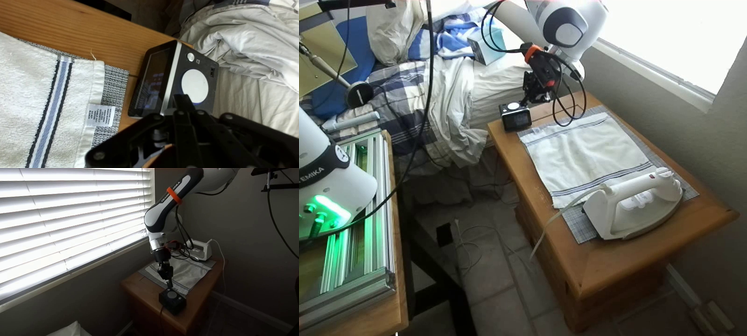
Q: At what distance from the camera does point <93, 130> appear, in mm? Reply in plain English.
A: It's about 200 millimeters away.
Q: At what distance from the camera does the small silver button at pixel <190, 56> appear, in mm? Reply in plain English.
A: It's about 202 millimeters away.
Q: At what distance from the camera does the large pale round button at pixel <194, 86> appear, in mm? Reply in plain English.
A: It's about 195 millimeters away.
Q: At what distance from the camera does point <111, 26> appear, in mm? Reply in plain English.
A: It's about 237 millimeters away.
